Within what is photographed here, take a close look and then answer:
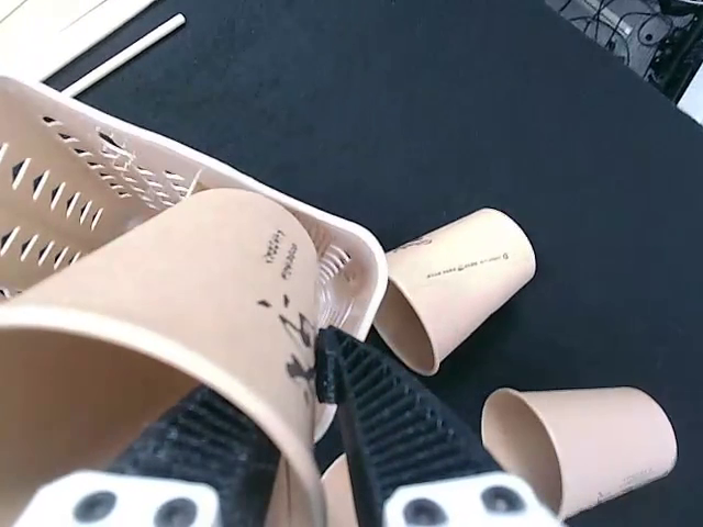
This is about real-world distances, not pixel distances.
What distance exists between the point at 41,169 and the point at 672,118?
0.401 meters

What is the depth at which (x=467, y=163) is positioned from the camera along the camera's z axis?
33.8 centimetres

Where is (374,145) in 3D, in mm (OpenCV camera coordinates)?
(19, -74, 330)

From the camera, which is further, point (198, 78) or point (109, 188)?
point (198, 78)

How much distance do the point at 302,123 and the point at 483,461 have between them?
273 mm

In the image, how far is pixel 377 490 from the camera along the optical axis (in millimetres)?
81

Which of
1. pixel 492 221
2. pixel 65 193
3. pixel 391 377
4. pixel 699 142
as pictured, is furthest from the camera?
pixel 699 142

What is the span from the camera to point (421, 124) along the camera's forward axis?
1.102ft

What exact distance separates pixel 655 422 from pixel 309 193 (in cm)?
24.5

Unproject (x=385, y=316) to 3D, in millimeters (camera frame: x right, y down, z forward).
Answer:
(24, 37, 306)

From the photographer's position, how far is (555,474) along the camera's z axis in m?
0.300

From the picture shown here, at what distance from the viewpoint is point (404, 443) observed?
0.091 meters

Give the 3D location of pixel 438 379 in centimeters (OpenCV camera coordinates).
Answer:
(5.9, 7.7, 31.7)

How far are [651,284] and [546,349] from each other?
9.1 cm

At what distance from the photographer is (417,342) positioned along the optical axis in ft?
0.986

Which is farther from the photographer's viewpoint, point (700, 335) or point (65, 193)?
point (700, 335)

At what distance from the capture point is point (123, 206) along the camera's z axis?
26.1cm

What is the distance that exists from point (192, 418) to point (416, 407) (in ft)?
0.141

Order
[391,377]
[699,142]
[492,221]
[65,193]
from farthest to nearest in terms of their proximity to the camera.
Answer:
[699,142], [492,221], [65,193], [391,377]

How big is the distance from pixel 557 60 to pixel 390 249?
183 millimetres

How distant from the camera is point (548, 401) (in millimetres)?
281

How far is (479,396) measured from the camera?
32.0 centimetres

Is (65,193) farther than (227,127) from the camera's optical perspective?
No
